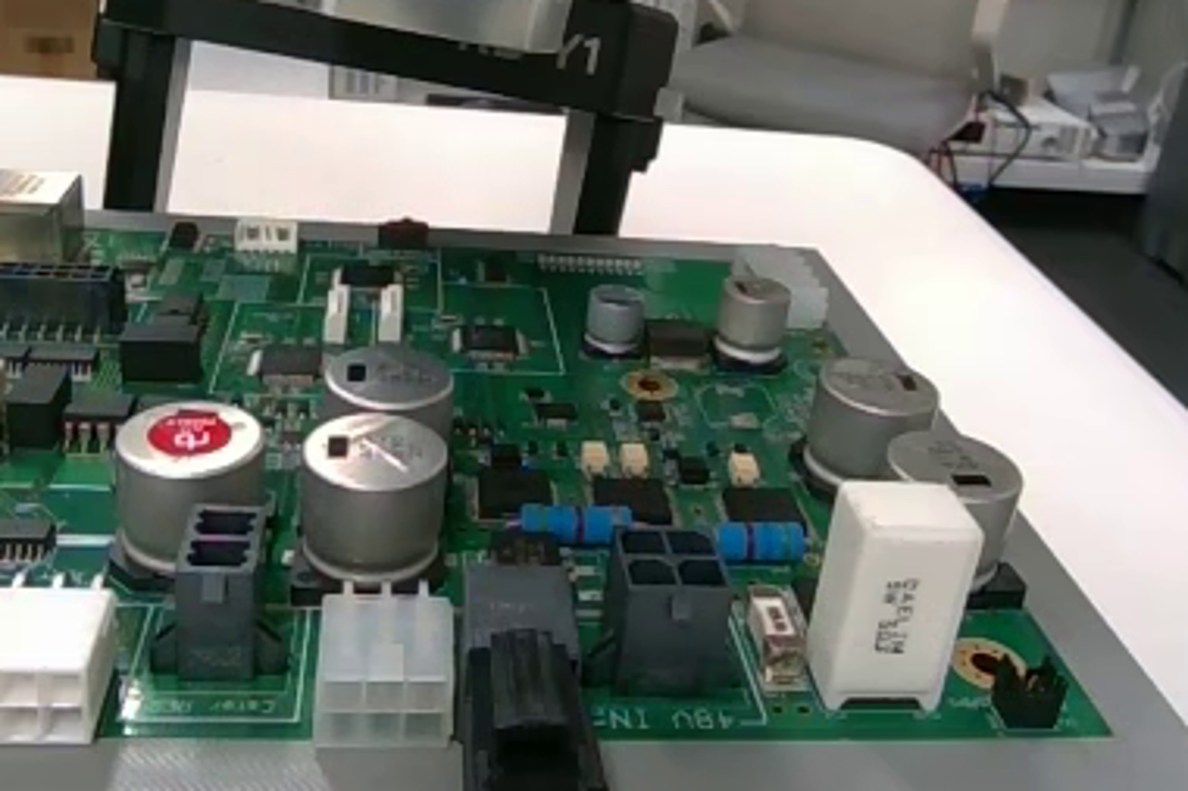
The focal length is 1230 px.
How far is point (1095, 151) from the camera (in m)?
2.735
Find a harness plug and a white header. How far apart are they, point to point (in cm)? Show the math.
Harness plug: at (523, 730), depth ~ 10.9 cm
White header: at (389, 670), depth ~ 12.5 cm
Difference in the image plane ~ 1.4 cm
Depth difference = 12.5 - 10.9 = 1.6 cm
Straight-line distance = sqrt(difference in the image plane**2 + depth difference**2) = sqrt(1.4**2 + 1.6**2) = 2.1 cm
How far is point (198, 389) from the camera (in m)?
0.190
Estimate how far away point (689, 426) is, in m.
0.194
